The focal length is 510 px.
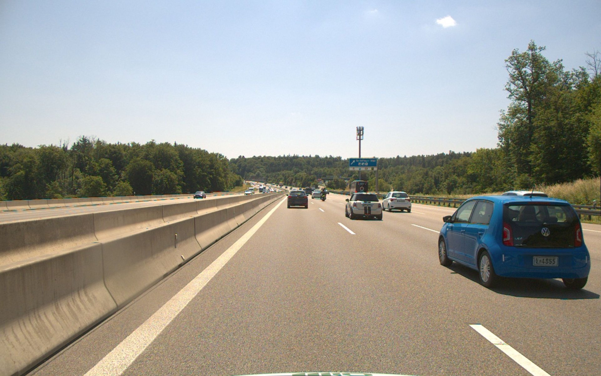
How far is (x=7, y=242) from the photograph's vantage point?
807 cm

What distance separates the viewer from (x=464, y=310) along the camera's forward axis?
6514 mm

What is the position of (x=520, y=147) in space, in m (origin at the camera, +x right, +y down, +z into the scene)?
(33.96, -5.68, 79.93)

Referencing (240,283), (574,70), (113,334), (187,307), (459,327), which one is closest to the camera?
(113,334)

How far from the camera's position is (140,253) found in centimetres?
765

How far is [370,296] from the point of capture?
7388mm

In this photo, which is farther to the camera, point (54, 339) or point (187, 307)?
point (187, 307)

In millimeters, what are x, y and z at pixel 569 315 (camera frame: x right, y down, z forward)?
(3323, 1561, 6360)

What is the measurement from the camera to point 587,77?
76745 mm

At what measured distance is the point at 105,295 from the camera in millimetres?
6082

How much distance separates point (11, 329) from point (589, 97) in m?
72.7

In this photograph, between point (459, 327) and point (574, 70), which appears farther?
point (574, 70)

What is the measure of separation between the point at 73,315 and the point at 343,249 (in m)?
8.78

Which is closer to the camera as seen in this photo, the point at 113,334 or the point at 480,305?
the point at 113,334

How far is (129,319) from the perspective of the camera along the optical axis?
5886 mm

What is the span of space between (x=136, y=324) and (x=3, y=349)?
6.11 ft

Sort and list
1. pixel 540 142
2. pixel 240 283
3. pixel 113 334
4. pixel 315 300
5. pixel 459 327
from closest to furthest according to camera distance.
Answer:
pixel 113 334, pixel 459 327, pixel 315 300, pixel 240 283, pixel 540 142

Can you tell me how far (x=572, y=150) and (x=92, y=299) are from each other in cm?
6806

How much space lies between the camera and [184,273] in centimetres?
921

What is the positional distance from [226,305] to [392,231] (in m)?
13.2

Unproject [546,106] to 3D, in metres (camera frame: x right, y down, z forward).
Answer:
(37.48, -11.64, 78.53)

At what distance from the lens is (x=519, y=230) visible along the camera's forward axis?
7355 mm

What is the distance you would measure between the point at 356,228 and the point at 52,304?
16.0 meters
